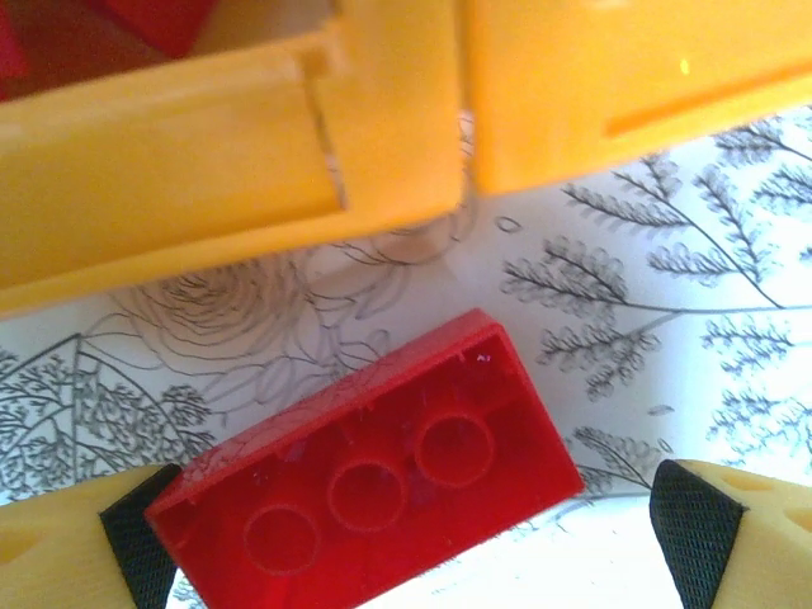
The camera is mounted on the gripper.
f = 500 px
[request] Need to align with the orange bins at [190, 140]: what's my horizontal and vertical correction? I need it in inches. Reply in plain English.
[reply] The gripper is lined up with the orange bins at [190, 140] once it moves 1.0 inches to the left and 2.6 inches up.
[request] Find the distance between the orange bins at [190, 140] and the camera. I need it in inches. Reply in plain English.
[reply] From the viewpoint of this photo, the orange bins at [190, 140] is 2.1 inches away.
